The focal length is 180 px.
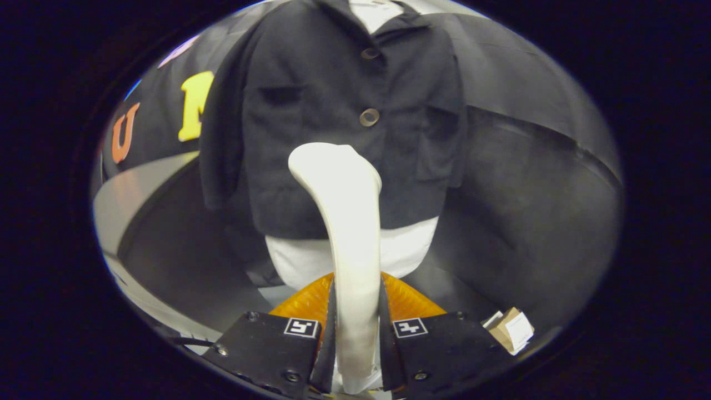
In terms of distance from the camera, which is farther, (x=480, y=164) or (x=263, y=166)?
(x=480, y=164)

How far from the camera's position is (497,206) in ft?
1.35

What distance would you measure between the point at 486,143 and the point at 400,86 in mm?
359

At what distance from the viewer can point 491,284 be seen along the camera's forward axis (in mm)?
437

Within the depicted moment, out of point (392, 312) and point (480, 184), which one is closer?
point (392, 312)

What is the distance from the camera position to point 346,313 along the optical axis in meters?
0.09

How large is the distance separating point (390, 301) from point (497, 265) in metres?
0.57

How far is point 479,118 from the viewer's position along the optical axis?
37.8 cm

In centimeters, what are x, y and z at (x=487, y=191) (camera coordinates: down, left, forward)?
(-3.6, -38.1, 43.5)

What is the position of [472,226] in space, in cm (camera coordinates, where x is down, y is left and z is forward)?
(9.5, -36.9, 50.2)

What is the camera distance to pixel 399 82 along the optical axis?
0.21 meters

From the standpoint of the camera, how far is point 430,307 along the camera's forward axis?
7.7cm

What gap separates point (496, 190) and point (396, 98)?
417 millimetres

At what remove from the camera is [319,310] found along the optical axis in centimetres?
7.8

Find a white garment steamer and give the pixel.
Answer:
(347, 222)

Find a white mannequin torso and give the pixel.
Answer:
(300, 258)

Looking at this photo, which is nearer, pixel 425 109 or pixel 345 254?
pixel 345 254

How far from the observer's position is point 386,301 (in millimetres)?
87

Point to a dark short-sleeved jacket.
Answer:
[339,111]

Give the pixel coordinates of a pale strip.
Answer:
(133, 194)

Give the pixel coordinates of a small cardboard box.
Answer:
[511,330]

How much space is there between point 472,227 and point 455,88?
1.564ft
